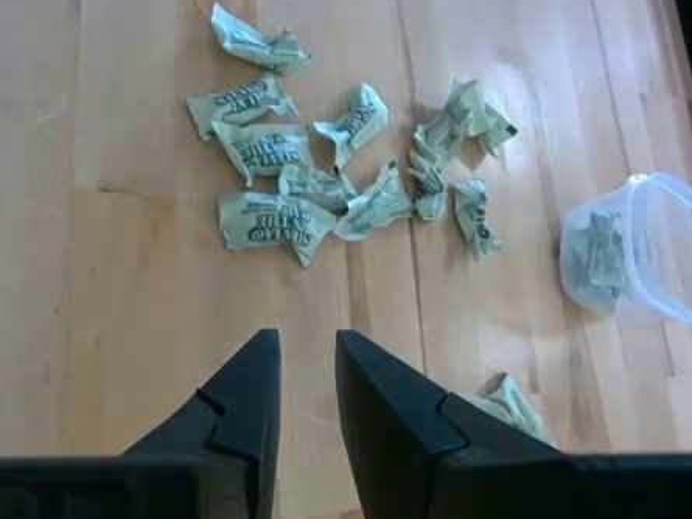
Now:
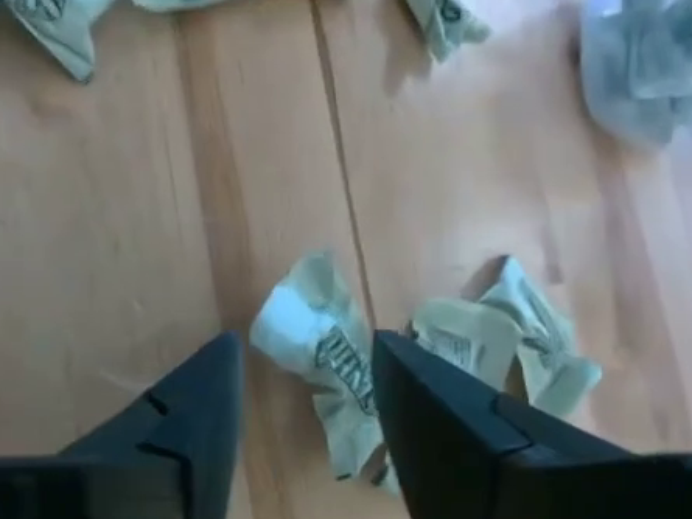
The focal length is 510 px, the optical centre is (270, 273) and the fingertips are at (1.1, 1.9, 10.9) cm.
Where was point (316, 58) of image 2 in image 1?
[410, 253]
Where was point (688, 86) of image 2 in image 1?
[621, 280]
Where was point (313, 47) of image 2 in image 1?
[408, 247]
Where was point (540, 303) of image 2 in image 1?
[522, 403]
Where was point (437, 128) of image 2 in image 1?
[471, 296]
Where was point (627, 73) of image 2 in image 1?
[588, 269]
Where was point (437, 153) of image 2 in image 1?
[470, 310]
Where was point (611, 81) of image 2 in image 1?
[578, 273]
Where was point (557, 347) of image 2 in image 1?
[531, 430]
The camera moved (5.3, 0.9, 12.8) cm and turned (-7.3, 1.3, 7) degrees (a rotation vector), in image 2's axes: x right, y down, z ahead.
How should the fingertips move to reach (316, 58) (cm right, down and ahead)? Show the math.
In image 1: (410, 253)
Lens distortion: small
Without the rotation = (410, 253) rotated by (7.3, -1.3, -7) degrees = (392, 171)
Parallax in y = 171 - 58 = 113 px
Pixels from centre = 171 - 273 = -102 px
Depth = (focal length × move down - pixels from centre × move ahead) / parallax = (510 × 0.9 - (-102) × 12.8) / 113 = (459 - (-1305.6)) / 113 = 1764.6 / 113 = 15.6 cm
Right of the camera = (x - centre x) × depth / focal length = (316 - 270) × 15.6 / 510 = 1.4 cm
Down from the camera = (y - centre y) × depth / focal length = (58 - 273) × 15.6 / 510 = -6.6 cm
From the fingertips = (right, down, depth) - fingertips = (1.4, -6.6, 15.6) - (1.1, 1.9, 10.9) = (0.3, -8.5, 4.7) cm
Between the fingers? no
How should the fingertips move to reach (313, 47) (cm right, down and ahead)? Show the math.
In image 1: (408, 247)
Lens distortion: small
Without the rotation = (408, 247) rotated by (7.3, -1.3, -7) degrees = (390, 165)
Parallax in y = 165 - 47 = 118 px
Pixels from centre = 165 - 273 = -108 px
Depth = (focal length × move down - pixels from centre × move ahead) / parallax = (510 × 0.9 - (-108) × 12.8) / 118 = (459 - (-1382.4)) / 118 = 1841.4 / 118 = 15.6 cm
Right of the camera = (x - centre x) × depth / focal length = (313 - 270) × 15.6 / 510 = 1.3 cm
Down from the camera = (y - centre y) × depth / focal length = (47 - 273) × 15.6 / 510 = -6.9 cm
From the fingertips = (right, down, depth) - fingertips = (1.3, -6.9, 15.6) - (1.1, 1.9, 10.9) = (0.2, -8.8, 4.7) cm
Between the fingers? no
